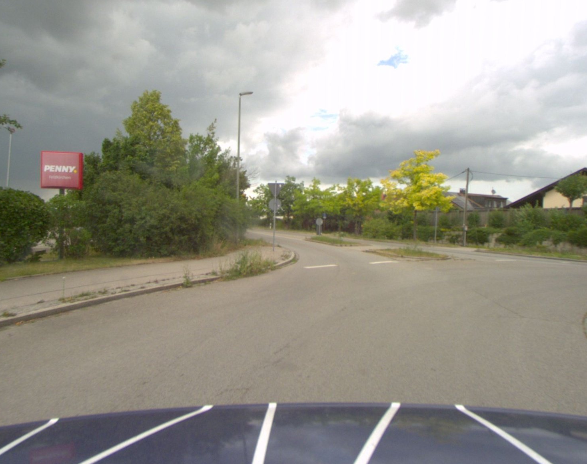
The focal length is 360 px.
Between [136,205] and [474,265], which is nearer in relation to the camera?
[136,205]

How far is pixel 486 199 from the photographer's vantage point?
5789 cm

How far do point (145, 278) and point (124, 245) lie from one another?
3410 millimetres

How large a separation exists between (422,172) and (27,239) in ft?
82.1

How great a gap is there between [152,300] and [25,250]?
221 inches

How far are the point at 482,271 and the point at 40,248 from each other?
1548 cm

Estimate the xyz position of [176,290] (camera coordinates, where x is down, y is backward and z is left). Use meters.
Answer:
(1.33, -8.29, 2.73)

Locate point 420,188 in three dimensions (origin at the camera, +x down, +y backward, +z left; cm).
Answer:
(-329, -2775, -935)

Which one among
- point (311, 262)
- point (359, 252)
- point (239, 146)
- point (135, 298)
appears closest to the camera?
point (135, 298)

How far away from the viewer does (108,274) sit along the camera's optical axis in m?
9.58

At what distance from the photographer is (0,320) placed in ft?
18.0

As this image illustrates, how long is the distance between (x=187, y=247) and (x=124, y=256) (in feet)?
7.15

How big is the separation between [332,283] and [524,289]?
5191 mm

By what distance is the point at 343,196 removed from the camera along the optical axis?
38554 mm

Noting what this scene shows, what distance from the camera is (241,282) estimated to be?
32.7ft

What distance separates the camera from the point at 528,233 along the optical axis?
89.4ft

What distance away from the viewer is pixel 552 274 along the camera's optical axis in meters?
14.3

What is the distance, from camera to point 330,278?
1159 centimetres

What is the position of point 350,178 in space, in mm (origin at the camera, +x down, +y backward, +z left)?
(-5521, -37729, -5738)

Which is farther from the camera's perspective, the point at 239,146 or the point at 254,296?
the point at 239,146

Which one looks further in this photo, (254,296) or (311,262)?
(311,262)

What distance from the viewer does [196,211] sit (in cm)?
1272

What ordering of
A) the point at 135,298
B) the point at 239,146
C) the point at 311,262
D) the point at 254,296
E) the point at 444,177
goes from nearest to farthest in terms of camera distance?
the point at 135,298 < the point at 254,296 < the point at 311,262 < the point at 239,146 < the point at 444,177
